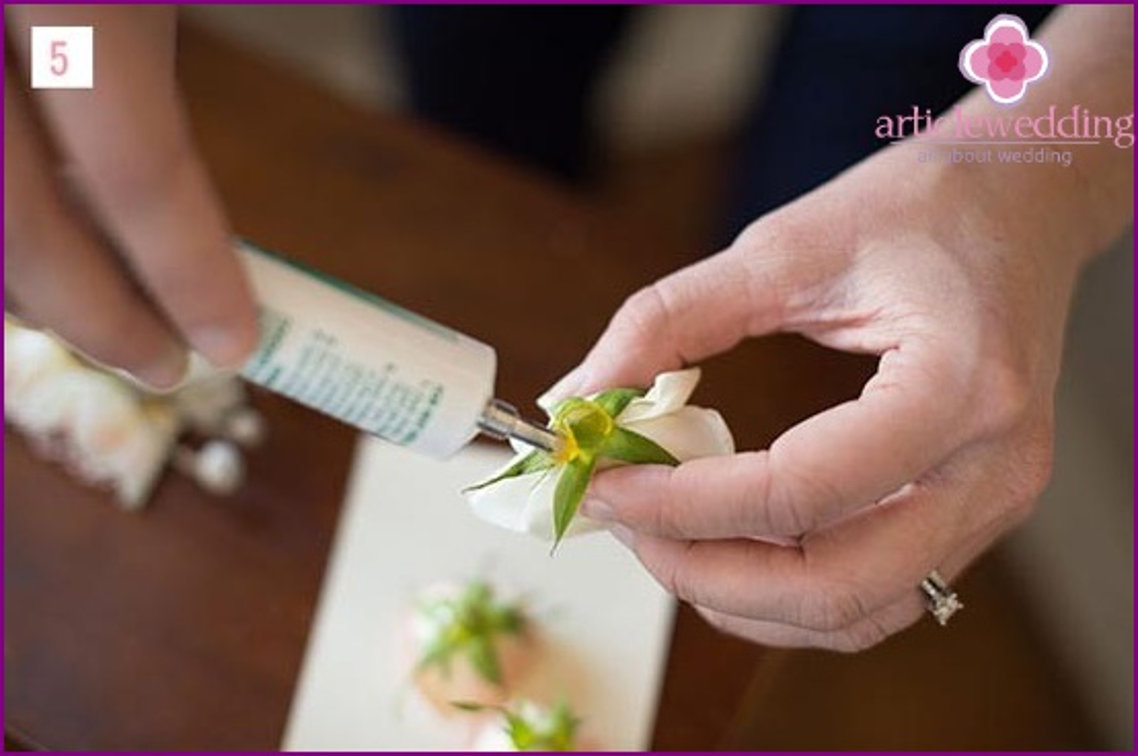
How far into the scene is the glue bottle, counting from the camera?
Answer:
about 43.9 cm
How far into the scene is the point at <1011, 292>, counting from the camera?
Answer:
about 44.8 cm
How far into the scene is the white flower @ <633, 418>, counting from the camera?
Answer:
about 44.1 cm
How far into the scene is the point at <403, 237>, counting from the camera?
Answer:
about 59.9 cm
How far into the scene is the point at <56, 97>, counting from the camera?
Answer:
about 39.1 cm
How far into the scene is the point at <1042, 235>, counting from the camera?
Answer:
about 46.7 cm
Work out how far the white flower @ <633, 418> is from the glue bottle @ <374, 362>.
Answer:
about 5.7 cm
